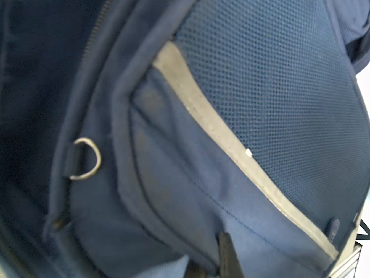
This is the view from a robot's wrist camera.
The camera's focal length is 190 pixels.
> What depth does the camera see the surface at (x=12, y=61) at?
7.7cm.
> Find the distance between the surface at (x=285, y=273) and the camera.
12.0cm.
> Of the surface at (x=338, y=135) and the surface at (x=7, y=55), which has the smaller depth?
The surface at (x=7, y=55).
> How far is the surface at (x=10, y=92) from me, looking through this camera?
8.0cm.
